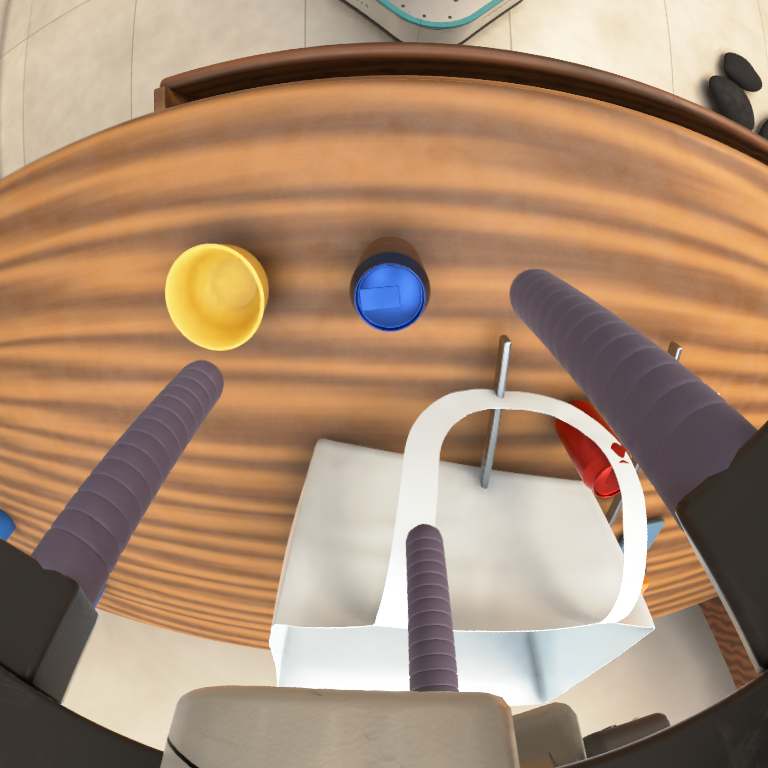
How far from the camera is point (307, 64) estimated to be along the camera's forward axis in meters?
0.348

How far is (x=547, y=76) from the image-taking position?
35.3 cm

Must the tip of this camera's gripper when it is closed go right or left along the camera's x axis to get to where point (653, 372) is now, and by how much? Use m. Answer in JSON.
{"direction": "right", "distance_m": 0.041}

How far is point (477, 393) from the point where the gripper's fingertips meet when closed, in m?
0.223

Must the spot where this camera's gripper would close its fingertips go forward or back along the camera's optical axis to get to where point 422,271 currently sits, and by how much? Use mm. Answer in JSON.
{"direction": "forward", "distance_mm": 91}

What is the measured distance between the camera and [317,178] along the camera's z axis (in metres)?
0.289

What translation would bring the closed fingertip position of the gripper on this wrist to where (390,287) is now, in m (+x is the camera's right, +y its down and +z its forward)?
(0.004, -0.068, 0.086)

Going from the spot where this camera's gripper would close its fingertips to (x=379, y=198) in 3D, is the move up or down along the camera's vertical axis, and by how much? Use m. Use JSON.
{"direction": "up", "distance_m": 0.165}

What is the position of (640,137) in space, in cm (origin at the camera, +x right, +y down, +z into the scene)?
(23.8, -22.9, 25.2)

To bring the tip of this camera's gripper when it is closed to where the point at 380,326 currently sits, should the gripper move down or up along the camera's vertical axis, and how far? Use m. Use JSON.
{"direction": "up", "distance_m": 0.046}

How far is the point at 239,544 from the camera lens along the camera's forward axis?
515 millimetres

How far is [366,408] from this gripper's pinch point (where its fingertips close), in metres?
0.255

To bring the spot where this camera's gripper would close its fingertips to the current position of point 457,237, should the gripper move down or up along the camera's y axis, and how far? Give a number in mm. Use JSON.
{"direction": "up", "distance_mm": 136}

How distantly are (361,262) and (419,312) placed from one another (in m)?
0.048

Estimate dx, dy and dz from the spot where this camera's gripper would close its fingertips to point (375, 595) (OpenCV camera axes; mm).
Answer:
(-7, 152, 127)

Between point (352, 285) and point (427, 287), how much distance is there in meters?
0.047

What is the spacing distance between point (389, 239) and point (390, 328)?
0.287 feet

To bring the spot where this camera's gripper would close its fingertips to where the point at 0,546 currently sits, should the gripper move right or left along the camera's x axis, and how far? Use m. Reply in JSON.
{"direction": "left", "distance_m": 0.076}

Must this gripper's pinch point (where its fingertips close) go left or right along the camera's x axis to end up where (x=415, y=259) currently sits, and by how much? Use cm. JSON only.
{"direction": "right", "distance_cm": 2.0}

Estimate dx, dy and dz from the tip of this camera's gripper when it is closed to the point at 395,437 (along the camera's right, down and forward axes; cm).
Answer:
(1.2, 4.7, 27.1)
